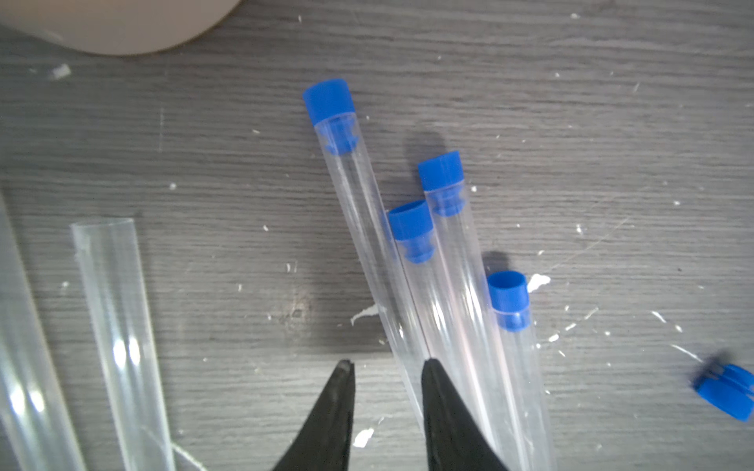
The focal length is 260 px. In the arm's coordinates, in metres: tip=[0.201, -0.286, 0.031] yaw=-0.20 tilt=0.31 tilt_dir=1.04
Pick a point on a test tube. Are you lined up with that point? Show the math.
Test tube: pixel (509, 293)
Going straight down, the gripper lands at: (376, 342)
Error right in the picture: about 0.051 m
Error up in the picture: about 0.025 m
Picture right, in the arm's axes = (cos(yaw), sin(yaw)) = (cos(-0.20), sin(-0.20)) = (0.980, -0.199)
Picture up, in the arm's axes = (-sin(yaw), cos(yaw)) = (0.199, 0.980)
Move = error right * picture right + error up * picture up = 0.051 * (0.980, -0.199) + 0.025 * (0.199, 0.980) = (0.055, 0.014) m
Target = tip + move = (0.201, -0.286) + (0.055, 0.014) = (0.256, -0.272) m
Length of the move = sqrt(0.055^2 + 0.014^2) = 0.057 m
Lined up (within 0.02 m)? 0.057 >= 0.02, so no
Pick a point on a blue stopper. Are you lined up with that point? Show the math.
Blue stopper: pixel (441, 170)
Going straight down, the gripper lands at: (376, 342)
Error right in the picture: about 0.022 m
Error up in the picture: about 0.069 m
Picture right, in the arm's axes = (cos(yaw), sin(yaw)) = (cos(-0.20), sin(-0.20)) = (0.980, -0.199)
Picture up, in the arm's axes = (-sin(yaw), cos(yaw)) = (0.199, 0.980)
Move = error right * picture right + error up * picture up = 0.022 * (0.980, -0.199) + 0.069 * (0.199, 0.980) = (0.035, 0.063) m
Target = tip + move = (0.201, -0.286) + (0.035, 0.063) = (0.236, -0.223) m
Length of the move = sqrt(0.035^2 + 0.063^2) = 0.072 m
Lined up (within 0.02 m)? 0.072 >= 0.02, so no
